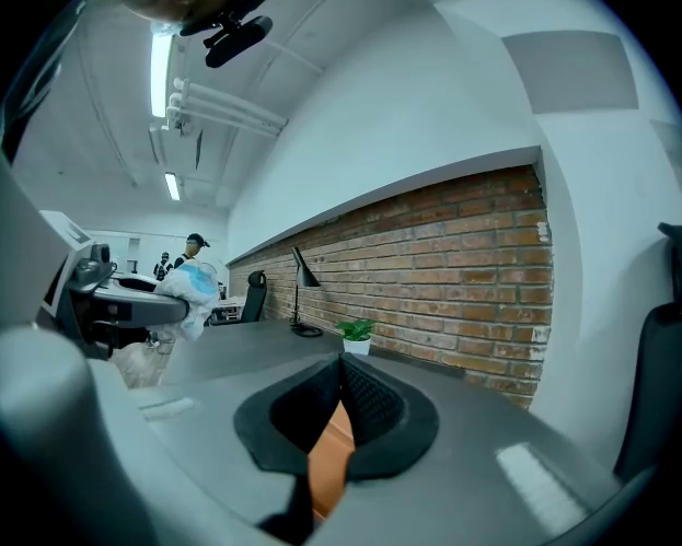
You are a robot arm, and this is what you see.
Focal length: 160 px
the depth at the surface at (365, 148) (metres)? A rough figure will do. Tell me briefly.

Close to 0.65 m.

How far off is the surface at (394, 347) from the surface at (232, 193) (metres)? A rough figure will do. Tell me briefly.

roughly 4.67 m

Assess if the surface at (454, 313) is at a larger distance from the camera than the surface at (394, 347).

no

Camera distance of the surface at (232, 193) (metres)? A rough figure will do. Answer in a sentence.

That's 3.44 m.

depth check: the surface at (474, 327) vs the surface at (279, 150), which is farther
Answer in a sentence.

The surface at (279, 150) sits farther back.

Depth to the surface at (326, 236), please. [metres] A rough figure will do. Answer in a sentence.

It's roughly 1.06 m from the lens.

